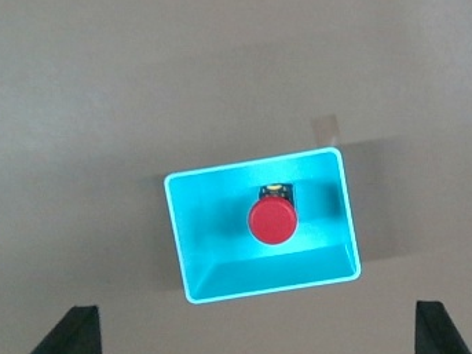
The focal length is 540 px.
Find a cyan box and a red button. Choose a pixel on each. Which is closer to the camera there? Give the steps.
Cyan box: pixel (227, 263), depth: about 49.1 cm
Red button: pixel (270, 219), depth: about 41.2 cm
Comparison: 41.2 < 49.1
Closer: red button
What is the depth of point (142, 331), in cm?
50.5
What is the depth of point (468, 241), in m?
0.487
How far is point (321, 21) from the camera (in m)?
0.483
